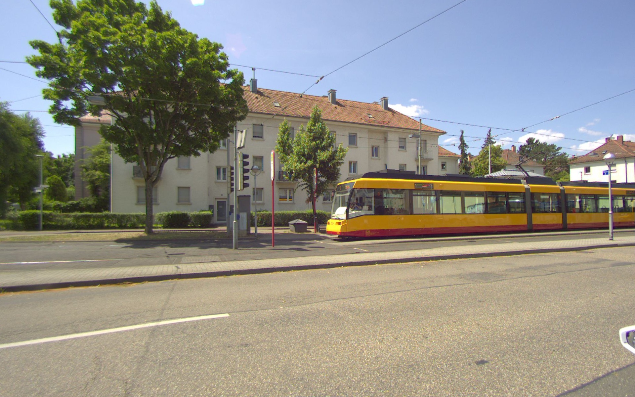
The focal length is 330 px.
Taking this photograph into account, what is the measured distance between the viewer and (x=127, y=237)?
14959 mm

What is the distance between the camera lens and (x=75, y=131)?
129 feet

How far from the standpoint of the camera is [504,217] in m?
19.3

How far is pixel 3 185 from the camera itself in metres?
27.5

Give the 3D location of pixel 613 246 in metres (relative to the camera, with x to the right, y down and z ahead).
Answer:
(10.63, 1.59, 11.79)

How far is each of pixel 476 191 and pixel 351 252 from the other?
15.6 m

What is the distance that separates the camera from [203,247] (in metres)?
12.0

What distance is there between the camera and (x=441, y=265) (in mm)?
7867

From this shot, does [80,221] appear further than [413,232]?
Yes

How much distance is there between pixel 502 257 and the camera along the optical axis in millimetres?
9179

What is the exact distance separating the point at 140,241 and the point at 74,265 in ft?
20.0

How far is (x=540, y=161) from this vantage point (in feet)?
252

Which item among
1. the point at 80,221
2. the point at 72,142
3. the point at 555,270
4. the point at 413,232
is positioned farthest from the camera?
the point at 72,142

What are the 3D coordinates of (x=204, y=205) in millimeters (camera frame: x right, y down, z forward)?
(-10150, 393, 28634)

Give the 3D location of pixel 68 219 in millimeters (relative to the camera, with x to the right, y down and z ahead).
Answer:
(-16574, 1161, 21441)

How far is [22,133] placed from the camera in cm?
2729

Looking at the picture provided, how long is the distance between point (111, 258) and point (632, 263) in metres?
14.1

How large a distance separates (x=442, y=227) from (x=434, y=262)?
9.74m

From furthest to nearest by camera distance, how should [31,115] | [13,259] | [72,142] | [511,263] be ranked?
1. [72,142]
2. [31,115]
3. [13,259]
4. [511,263]

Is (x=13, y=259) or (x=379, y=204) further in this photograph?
(x=379, y=204)

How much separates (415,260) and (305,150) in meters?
12.6

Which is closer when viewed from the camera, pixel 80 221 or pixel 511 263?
pixel 511 263

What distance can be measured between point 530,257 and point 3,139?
1218 inches
